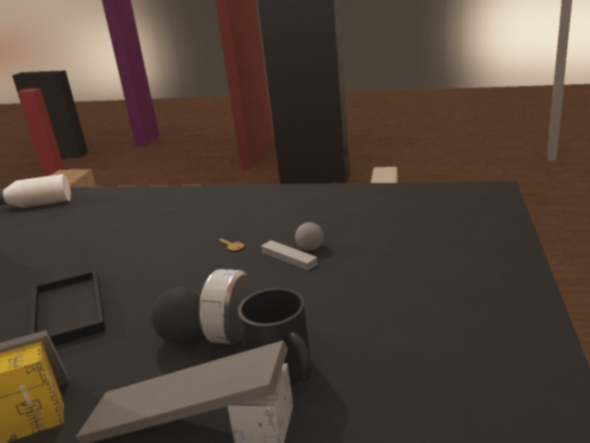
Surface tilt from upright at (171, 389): 70°
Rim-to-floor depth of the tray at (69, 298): 0.01 metres
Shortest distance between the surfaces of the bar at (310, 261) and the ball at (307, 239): 0.01 metres
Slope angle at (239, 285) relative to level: 89°
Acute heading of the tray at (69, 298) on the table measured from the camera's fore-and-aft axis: 18°
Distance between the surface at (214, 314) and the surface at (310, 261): 0.22 metres
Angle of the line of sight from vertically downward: 65°
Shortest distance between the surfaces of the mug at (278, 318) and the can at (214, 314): 0.02 metres
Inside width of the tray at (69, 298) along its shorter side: 0.07 metres
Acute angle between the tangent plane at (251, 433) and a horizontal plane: 90°
